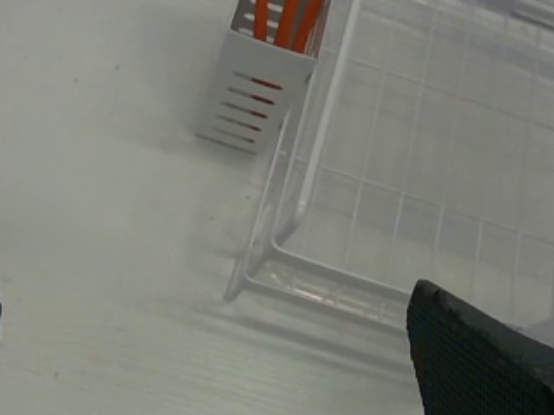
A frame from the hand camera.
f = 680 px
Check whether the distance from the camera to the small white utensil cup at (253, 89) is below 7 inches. no
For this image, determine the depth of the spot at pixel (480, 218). 18.5 inches
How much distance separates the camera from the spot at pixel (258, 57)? 13.6 inches
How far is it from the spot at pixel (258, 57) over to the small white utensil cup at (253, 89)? 1.1 inches
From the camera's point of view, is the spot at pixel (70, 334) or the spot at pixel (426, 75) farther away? the spot at pixel (426, 75)
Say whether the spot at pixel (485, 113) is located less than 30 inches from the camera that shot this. yes
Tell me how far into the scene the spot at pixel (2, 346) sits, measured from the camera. 14.2 inches
